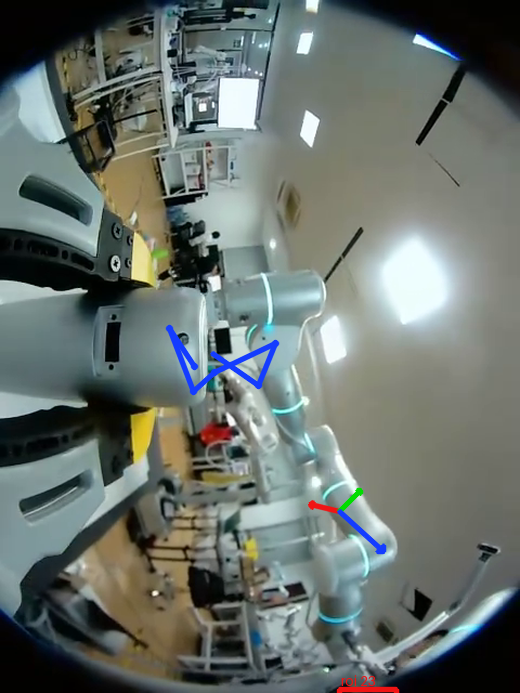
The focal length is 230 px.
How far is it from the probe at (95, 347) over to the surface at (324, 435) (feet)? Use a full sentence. A straight line from the probe at (95, 347) to the surface at (324, 435) would be 2.2 ft long.
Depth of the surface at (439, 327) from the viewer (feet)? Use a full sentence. The estimated depth of the surface at (439, 327) from the camera is 4.6 ft.
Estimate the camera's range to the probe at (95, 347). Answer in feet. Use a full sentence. The probe at (95, 347) is at a depth of 0.2 ft.
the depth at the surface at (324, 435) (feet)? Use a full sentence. In this image, the depth of the surface at (324, 435) is roughly 2.1 ft.
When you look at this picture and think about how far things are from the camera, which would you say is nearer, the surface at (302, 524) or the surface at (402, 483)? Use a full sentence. In the depth comparison of the surface at (302, 524) and the surface at (402, 483), the closer one is the surface at (402, 483).
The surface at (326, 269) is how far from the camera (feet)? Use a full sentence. In camera coordinates, the surface at (326, 269) has a depth of 10.2 ft.
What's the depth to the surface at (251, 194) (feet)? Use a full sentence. From where the picture was taken, the surface at (251, 194) is about 14.4 ft away.
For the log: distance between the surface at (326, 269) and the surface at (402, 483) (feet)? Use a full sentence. The real-world distance between the surface at (326, 269) and the surface at (402, 483) is approximately 9.9 ft.
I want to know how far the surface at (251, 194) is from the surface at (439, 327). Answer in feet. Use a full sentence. The direct distance between the surface at (251, 194) and the surface at (439, 327) works out to 15.7 ft.
